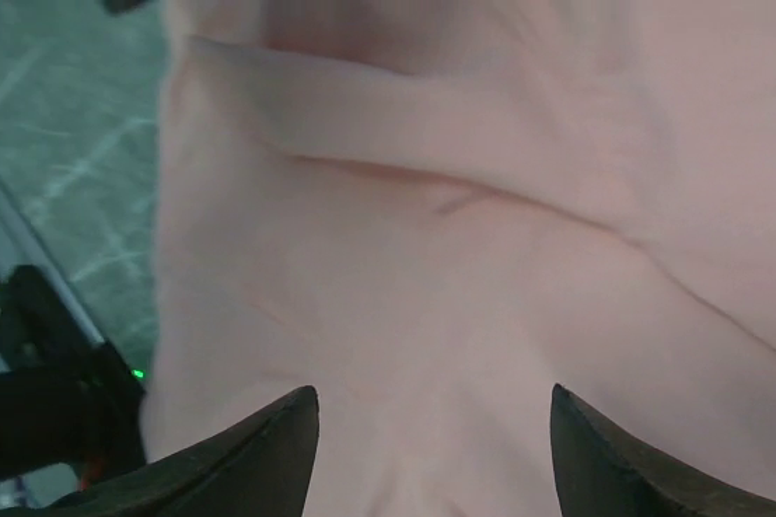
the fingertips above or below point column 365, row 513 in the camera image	above
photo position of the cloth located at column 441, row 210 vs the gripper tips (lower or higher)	higher
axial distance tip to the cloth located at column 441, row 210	118 millimetres
